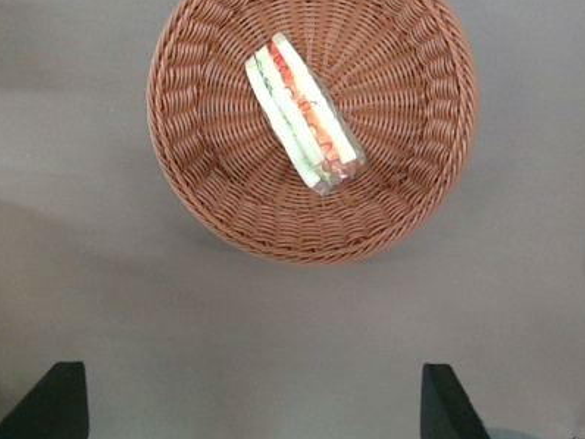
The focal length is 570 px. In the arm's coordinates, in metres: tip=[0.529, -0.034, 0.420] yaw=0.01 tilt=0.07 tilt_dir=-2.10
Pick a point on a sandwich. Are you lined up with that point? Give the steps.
Sandwich: at (304, 116)
Where the gripper would land: (297, 168)
Error right in the picture ≈ 0.005 m
Error up in the picture ≈ 0.040 m
Picture right, in the arm's axes = (cos(yaw), sin(yaw)) = (cos(0.01), sin(0.01)) = (1.000, 0.010)
Picture up, in the arm's axes = (-sin(yaw), cos(yaw)) = (-0.010, 1.000)
Move = error right × picture right + error up × picture up = 0.005 × (1.000, 0.010) + 0.040 × (-0.010, 1.000) = (0.005, 0.040) m
Goal = tip + move = (0.529, -0.034) + (0.005, 0.040) = (0.534, 0.006) m
Length of the move = √(0.005² + 0.040²) = 0.040 m
Lined up (within 0.02 m)? 0.040 ≥ 0.02, so no
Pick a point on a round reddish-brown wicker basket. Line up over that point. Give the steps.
Round reddish-brown wicker basket: at (209, 168)
Where the gripper would land: (297, 168)
Error right in the picture ≈ -0.090 m
Error up in the picture ≈ -0.019 m
Picture right, in the arm's axes = (cos(yaw), sin(yaw)) = (cos(0.01), sin(0.01)) = (1.000, 0.010)
Picture up, in the arm's axes = (-sin(yaw), cos(yaw)) = (-0.010, 1.000)
Move = error right × picture right + error up × picture up = -0.090 × (1.000, 0.010) + (-0.019) × (-0.010, 1.000) = (-0.090, -0.020) m
Goal = tip + move = (0.529, -0.034) + (-0.090, -0.020) = (0.439, -0.054) m
Length of the move = √((-0.090)² + (-0.020)²) = 0.092 m
Lined up to begin with (within 0.02 m)? 0.092 ≥ 0.02, so no
